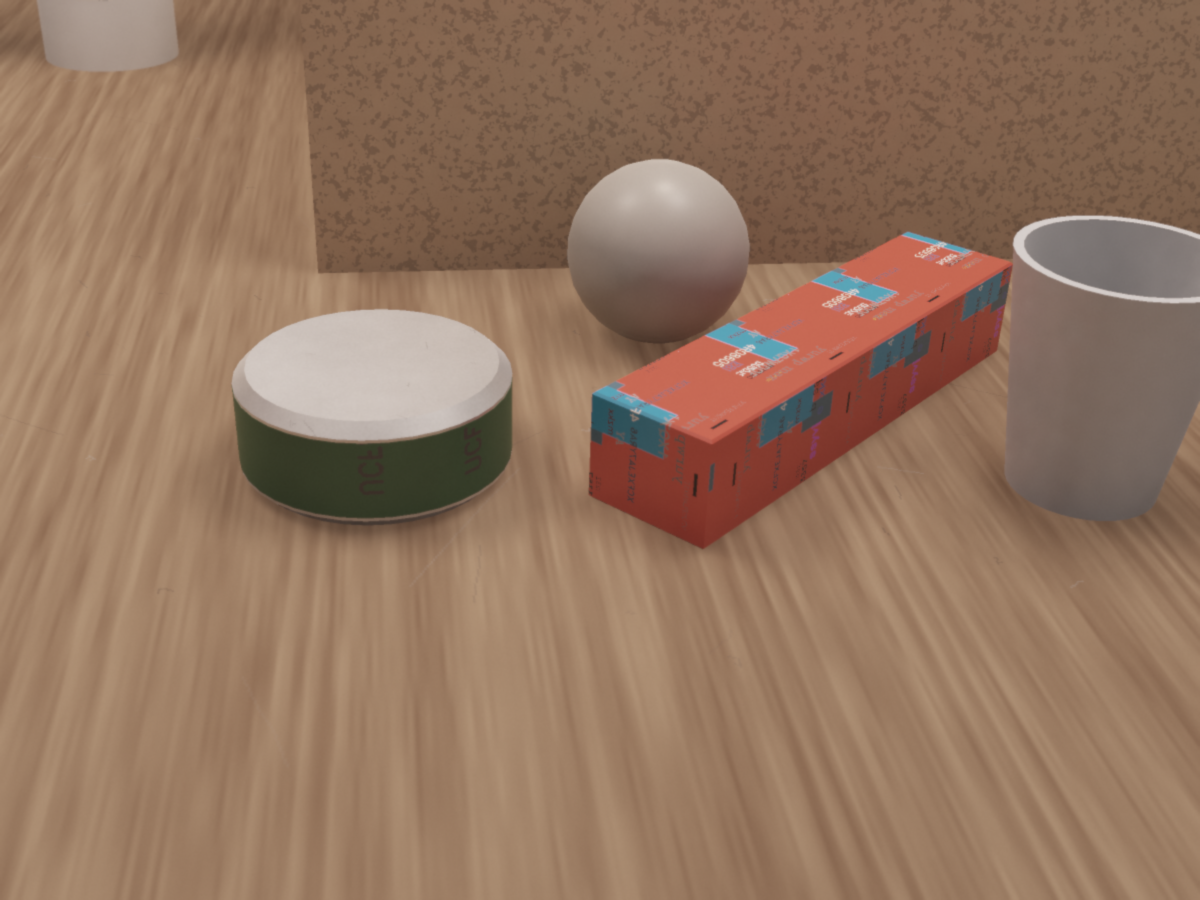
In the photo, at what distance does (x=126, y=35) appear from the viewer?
2.734 ft

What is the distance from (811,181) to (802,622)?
262mm

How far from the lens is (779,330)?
47.0 cm

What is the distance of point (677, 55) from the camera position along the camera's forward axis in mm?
567

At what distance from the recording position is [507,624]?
15.30 inches

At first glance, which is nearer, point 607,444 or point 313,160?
point 607,444

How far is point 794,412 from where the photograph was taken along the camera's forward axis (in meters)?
0.437

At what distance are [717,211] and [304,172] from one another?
267mm

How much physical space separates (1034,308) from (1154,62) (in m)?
0.232

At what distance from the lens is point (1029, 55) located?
586mm

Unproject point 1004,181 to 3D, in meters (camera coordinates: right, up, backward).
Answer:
(0.170, 0.113, -0.612)

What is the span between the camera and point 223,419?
48.2 cm

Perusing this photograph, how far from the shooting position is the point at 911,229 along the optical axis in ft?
2.024

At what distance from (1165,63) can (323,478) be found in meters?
0.395

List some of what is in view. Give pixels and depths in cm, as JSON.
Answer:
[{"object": "can", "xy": [373, 416], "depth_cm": 41.4}, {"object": "ball", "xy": [658, 251], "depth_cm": 50.1}]

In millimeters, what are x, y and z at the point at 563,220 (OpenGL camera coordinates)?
(-15, 94, -594)

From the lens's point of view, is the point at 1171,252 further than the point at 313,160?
No

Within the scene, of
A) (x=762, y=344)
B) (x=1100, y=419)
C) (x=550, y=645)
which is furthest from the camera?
(x=762, y=344)
